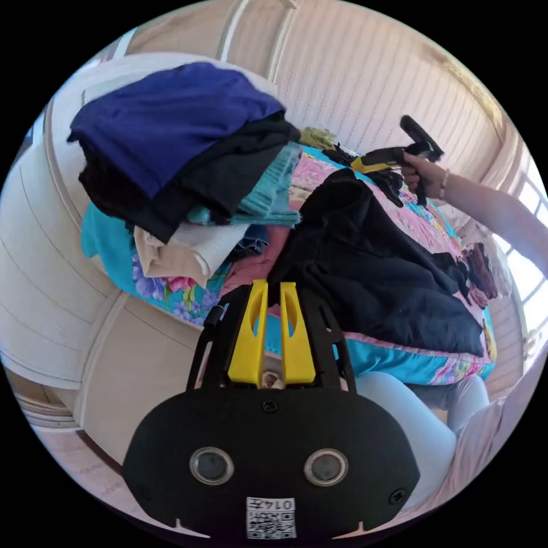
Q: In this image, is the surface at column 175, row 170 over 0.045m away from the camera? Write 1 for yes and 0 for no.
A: 1
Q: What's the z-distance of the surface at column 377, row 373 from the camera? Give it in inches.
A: 10.6in.
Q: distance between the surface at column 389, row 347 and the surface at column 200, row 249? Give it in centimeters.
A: 39.0cm.
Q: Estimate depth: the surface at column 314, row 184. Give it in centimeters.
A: 50.7cm.
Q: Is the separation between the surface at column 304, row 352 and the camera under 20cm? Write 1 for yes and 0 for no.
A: 1
